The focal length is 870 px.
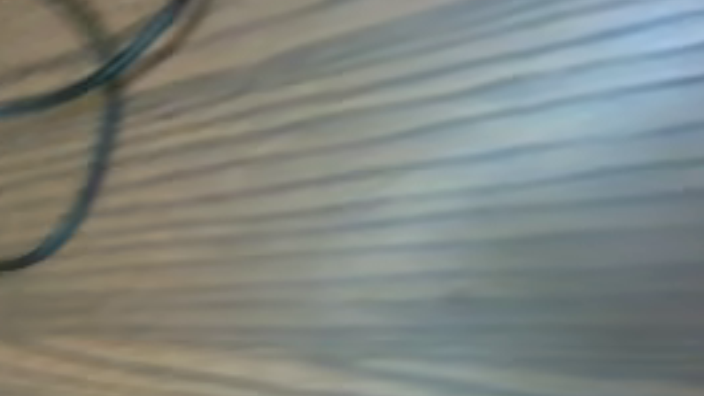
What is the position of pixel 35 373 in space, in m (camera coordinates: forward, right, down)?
(0.330, -0.128, 0.071)

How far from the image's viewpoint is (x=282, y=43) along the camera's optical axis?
0.29 meters

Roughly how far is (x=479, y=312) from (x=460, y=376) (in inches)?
0.83

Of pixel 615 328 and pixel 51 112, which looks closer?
pixel 615 328

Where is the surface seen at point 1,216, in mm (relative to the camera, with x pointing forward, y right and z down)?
(332, -142, 6)

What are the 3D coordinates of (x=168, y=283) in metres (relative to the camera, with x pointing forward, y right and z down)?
(0.309, -0.067, 0.031)

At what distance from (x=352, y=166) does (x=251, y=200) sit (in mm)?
37

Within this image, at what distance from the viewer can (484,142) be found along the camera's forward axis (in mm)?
274

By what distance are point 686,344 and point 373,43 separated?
0.413 ft

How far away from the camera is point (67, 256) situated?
0.32 m

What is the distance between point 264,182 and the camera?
0.973 ft

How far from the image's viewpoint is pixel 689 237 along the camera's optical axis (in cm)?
25.8

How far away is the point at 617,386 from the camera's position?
264 mm

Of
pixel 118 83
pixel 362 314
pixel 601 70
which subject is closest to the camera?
pixel 601 70

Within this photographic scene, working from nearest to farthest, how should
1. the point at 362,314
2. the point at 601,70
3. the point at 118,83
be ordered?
the point at 601,70, the point at 362,314, the point at 118,83

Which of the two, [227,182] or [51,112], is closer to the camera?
[227,182]

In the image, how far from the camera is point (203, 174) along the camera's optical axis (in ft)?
1.00

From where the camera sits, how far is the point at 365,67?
0.28 metres

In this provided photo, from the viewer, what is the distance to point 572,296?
0.27 meters

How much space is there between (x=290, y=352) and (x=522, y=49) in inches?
4.68

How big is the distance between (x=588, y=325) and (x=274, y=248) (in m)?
0.10
